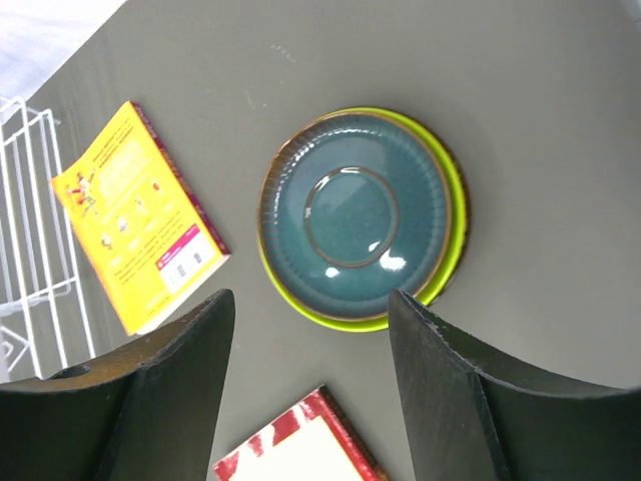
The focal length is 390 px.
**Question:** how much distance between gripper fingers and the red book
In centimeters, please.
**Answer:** 20.1

